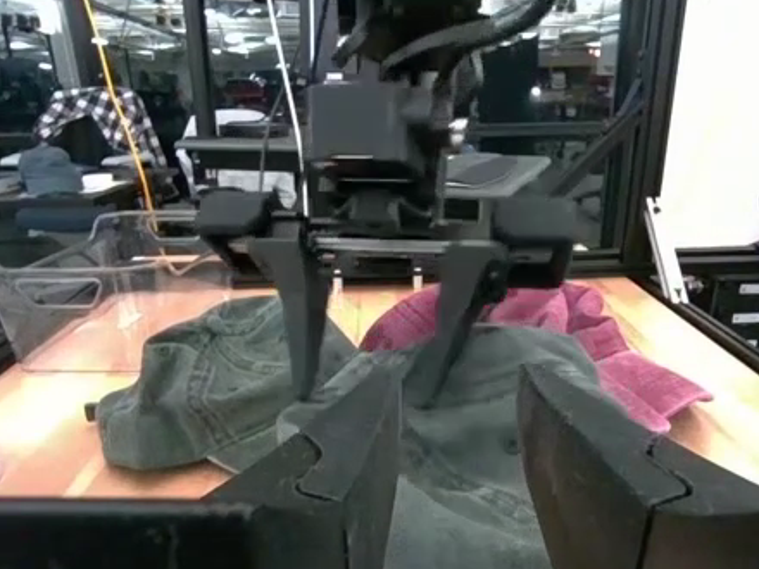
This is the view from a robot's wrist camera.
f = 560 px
Question: L/R offset to the grey-green hat at (194, 414) from the tips? A rough figure will do. Use a full sentence.
Answer: The left/right displacement of the grey-green hat at (194, 414) relative to the tool tip is 156 millimetres left.

Question: How far are the pincers' tips from the cloth at (654, 392)? A rough figure will do. Use a full sentence.
Answer: From the end effector fingertips to the cloth at (654, 392) it is 338 millimetres.

Question: Robot self-check: advance 450 millimetres in gripper direction; still short of the grey-green hat at (194, 414)?
Answer: No.

